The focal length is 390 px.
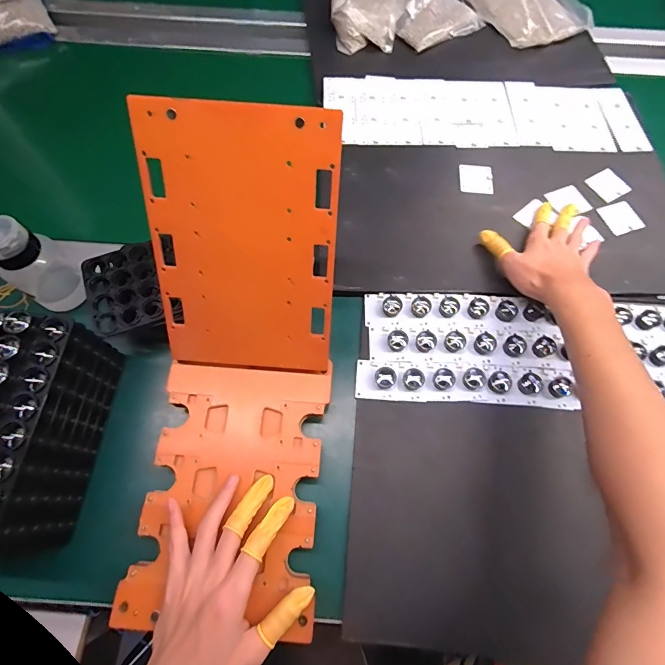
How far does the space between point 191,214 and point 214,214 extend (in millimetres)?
20

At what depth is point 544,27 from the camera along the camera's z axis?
2.102ft

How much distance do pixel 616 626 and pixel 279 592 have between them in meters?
0.24

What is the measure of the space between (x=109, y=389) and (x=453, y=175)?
0.51m

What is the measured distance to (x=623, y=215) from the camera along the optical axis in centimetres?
50.9

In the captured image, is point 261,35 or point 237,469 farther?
point 261,35

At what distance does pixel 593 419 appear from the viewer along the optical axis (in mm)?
311

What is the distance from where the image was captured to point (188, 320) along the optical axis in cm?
37.8

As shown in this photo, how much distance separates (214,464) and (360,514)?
0.15m

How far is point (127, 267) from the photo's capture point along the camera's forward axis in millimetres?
428

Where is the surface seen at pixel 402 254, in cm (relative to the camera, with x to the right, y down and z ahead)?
(8.8, -9.9, 48.9)

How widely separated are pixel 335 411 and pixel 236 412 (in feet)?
0.35

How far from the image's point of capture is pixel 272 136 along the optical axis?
0.29 m

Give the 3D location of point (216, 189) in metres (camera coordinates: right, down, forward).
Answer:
(-0.094, -0.116, 0.314)

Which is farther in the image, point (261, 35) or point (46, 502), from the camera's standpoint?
point (261, 35)

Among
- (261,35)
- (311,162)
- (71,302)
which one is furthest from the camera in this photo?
(261,35)

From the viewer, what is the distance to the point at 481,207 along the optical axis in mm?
515

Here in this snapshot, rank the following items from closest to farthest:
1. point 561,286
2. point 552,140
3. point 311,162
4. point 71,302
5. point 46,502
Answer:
1. point 311,162
2. point 46,502
3. point 561,286
4. point 71,302
5. point 552,140

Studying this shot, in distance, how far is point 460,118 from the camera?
0.57 meters

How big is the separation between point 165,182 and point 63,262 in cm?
26.7

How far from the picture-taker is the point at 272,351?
0.39m

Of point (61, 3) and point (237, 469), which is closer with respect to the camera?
point (237, 469)

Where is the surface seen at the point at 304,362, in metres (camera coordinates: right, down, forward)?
(-0.029, 0.030, 0.391)
